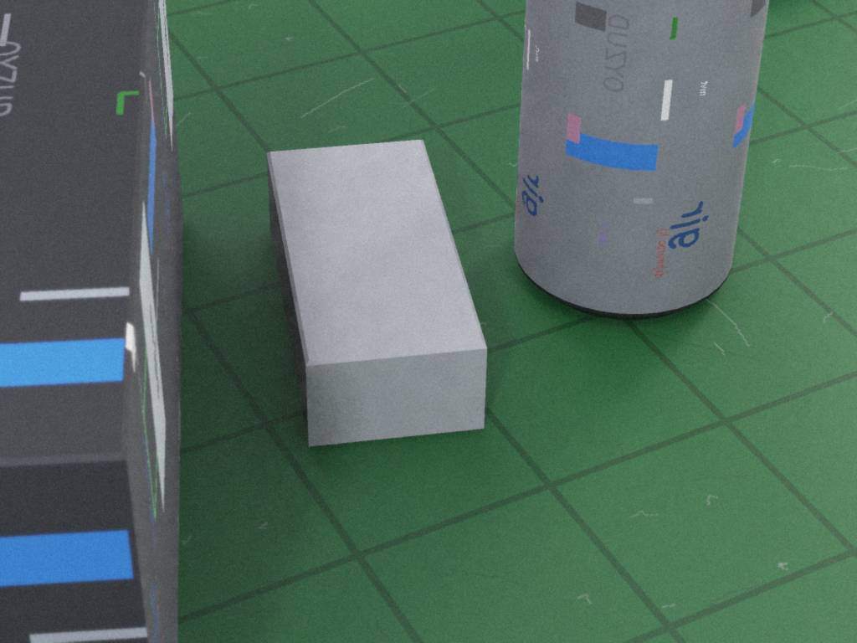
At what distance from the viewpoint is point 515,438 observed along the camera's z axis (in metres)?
0.406

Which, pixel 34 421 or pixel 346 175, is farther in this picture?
pixel 346 175

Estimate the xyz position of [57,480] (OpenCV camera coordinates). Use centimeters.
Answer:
(-5.2, 2.2, 26.1)

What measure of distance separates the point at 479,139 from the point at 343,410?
0.419ft

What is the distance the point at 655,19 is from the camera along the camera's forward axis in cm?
38.6

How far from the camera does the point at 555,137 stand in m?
0.414

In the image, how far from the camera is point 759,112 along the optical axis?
51.3cm

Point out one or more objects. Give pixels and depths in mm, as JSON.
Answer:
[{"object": "box", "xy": [374, 295], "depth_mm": 406}]

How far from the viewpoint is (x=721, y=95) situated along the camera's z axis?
1.320 feet

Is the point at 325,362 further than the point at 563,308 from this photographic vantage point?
No

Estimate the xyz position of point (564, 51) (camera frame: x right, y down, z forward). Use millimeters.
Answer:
(29, -58, 399)

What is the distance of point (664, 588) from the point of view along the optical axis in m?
0.371

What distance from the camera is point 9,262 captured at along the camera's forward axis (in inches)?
11.59

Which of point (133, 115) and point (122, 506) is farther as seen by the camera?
point (133, 115)

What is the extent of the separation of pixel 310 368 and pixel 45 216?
9.6 centimetres

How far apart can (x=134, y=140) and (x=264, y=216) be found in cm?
14.9

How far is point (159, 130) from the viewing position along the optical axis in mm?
381

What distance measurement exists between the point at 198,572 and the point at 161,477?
0.153 ft
